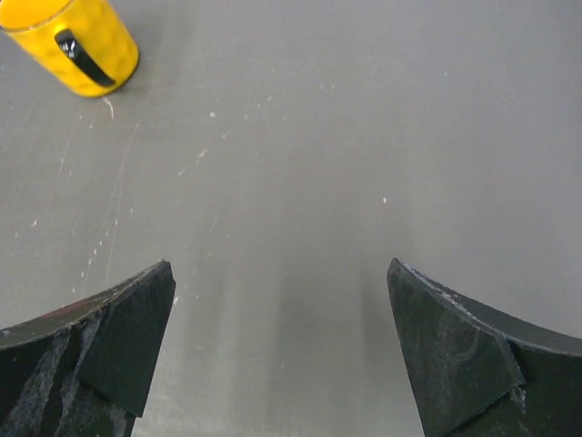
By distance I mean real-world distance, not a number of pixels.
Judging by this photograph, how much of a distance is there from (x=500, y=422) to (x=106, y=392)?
94 millimetres

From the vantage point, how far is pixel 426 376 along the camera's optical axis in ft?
0.36

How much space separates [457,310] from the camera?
94 mm

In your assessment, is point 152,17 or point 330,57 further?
point 152,17

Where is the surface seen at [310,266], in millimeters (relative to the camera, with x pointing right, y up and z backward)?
(14, -31, -247)

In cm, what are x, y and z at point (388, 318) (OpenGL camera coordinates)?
(6.2, -6.1, -22.4)

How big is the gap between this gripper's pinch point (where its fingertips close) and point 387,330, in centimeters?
10.8

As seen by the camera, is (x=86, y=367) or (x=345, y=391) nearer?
(x=86, y=367)

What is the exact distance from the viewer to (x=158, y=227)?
0.939ft

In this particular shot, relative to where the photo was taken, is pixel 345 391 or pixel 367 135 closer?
pixel 345 391

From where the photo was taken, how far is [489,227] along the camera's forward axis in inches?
9.15

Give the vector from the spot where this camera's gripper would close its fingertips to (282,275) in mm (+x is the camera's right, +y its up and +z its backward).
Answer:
(-2, -17, -100)

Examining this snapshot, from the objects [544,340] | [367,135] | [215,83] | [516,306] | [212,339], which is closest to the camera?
[544,340]

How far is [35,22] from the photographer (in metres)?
0.32

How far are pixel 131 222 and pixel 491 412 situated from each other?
283 millimetres

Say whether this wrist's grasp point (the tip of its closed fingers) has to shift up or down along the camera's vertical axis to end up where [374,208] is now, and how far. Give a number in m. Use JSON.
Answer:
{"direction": "up", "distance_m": 0.029}

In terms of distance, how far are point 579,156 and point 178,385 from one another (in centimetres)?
31.0

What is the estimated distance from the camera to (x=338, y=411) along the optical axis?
0.21 meters

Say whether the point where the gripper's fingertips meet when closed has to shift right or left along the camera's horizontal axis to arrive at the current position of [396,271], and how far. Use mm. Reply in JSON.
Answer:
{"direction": "right", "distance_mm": 46}

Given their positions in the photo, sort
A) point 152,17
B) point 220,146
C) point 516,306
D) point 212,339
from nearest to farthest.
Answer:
point 516,306, point 212,339, point 220,146, point 152,17

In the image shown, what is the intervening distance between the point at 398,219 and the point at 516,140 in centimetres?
10.3

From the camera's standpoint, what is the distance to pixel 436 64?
0.954 ft

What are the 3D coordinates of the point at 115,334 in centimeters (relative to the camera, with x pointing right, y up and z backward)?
(-4.8, -3.1, -9.7)

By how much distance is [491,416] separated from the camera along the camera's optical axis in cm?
7.6

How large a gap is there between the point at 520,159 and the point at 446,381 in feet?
0.68

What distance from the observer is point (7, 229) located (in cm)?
32.0

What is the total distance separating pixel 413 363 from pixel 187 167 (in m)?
0.24
